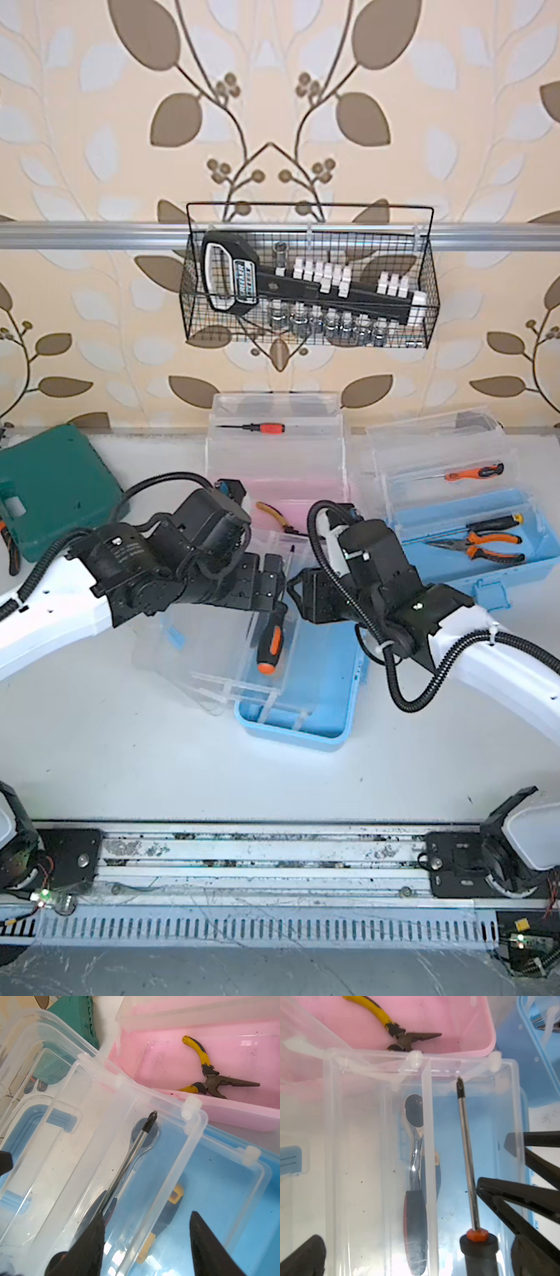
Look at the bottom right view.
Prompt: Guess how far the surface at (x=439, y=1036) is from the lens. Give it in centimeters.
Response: 28.8 cm

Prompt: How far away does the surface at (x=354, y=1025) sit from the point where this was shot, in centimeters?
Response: 26.8 cm

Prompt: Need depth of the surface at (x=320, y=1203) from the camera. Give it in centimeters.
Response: 24.4 cm

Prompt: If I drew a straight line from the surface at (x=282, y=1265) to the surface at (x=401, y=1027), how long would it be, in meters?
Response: 0.276 m

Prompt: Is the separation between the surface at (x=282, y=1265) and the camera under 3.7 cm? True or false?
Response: false

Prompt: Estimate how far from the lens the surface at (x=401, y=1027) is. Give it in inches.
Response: 10.6 in

